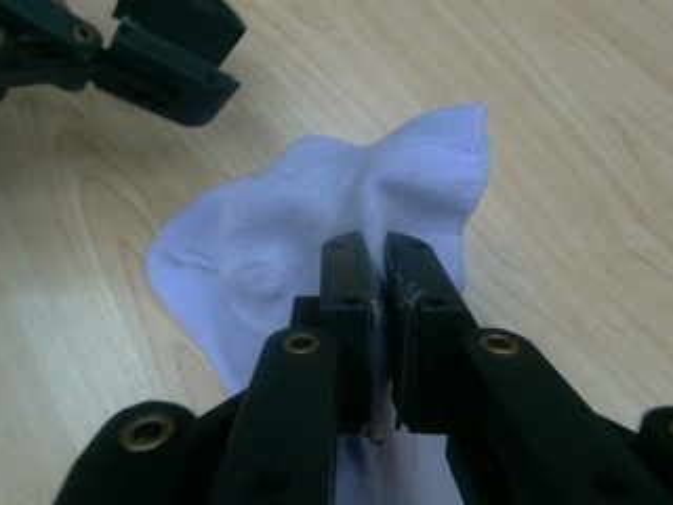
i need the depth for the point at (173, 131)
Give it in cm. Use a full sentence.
From the viewpoint of this photo, the point at (173, 131) is 20.8 cm away.
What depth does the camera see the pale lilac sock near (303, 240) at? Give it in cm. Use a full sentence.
The z-distance from the camera to the pale lilac sock near (303, 240) is 11.4 cm.
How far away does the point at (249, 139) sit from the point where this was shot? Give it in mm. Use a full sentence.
The distance from the camera to the point at (249, 139) is 209 mm.
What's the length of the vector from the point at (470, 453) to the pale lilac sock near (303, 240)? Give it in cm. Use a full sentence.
The pale lilac sock near (303, 240) lies at a distance from the point at (470, 453) of about 6.3 cm.
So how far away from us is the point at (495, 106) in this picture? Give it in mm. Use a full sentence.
Looking through the camera, the point at (495, 106) is about 224 mm away.
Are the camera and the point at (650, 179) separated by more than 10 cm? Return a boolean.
True
